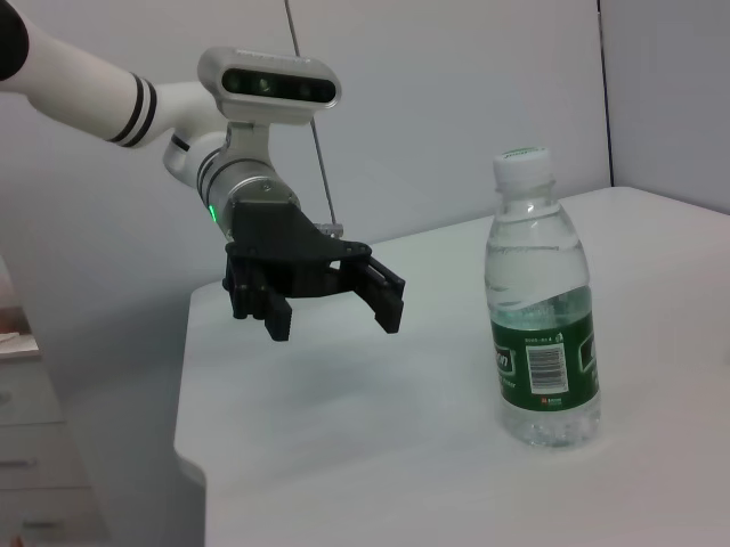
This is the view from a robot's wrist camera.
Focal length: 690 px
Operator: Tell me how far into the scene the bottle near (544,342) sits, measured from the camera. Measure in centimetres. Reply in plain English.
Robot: The camera is separated from the bottle near (544,342) by 39.6 cm.
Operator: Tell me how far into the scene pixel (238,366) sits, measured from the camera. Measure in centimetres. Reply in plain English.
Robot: The camera is separated from pixel (238,366) by 62.8 cm.
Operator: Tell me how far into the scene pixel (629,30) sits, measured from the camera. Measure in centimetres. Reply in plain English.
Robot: The camera is separated from pixel (629,30) by 85.7 cm.
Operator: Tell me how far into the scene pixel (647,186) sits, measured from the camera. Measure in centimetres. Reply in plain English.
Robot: The camera is separated from pixel (647,186) by 90.8 cm.
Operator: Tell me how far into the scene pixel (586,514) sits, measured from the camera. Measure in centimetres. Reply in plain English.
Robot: The camera is separated from pixel (586,514) by 36.8 cm.
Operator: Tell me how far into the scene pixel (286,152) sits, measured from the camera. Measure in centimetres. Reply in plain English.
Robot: The camera is separated from pixel (286,152) by 86.3 cm.
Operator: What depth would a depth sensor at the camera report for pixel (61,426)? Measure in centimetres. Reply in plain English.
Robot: The photo places pixel (61,426) at a depth of 139.2 cm.
